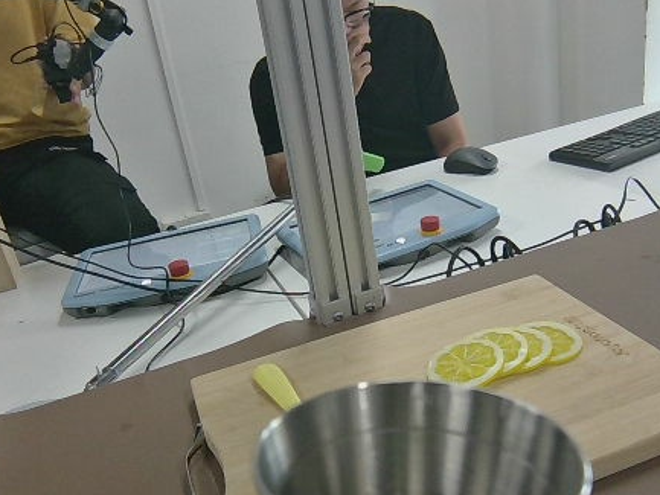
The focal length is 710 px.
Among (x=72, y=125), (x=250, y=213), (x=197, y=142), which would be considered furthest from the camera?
(x=197, y=142)

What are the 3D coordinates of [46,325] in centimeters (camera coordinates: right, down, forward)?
(-40.0, 11.0, 100.7)

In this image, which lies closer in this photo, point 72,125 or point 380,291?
point 380,291

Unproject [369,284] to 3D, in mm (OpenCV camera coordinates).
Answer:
(37, 34, 651)

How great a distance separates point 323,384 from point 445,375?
0.09 meters

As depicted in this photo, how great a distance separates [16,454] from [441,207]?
73.8 centimetres

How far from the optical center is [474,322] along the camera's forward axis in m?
0.59

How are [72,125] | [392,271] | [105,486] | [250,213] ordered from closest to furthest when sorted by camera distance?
1. [105,486]
2. [392,271]
3. [250,213]
4. [72,125]

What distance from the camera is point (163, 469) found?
1.636 feet

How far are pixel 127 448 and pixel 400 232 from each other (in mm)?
602

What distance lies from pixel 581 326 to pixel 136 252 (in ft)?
2.54

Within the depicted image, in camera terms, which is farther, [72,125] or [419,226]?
[72,125]

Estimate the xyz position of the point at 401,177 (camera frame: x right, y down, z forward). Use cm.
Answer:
(14.0, -13.6, 138.8)

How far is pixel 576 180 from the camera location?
1.21 meters

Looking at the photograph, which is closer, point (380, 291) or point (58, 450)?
point (58, 450)

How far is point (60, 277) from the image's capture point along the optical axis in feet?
3.84

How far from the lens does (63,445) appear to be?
547 mm

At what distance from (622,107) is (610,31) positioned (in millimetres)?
247

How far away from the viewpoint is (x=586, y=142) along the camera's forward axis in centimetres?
134.5

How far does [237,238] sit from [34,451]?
0.61 metres

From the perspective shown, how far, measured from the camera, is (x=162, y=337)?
91.1 cm

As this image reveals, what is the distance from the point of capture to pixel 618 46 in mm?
2315

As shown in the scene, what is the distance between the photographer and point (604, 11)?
2325 mm
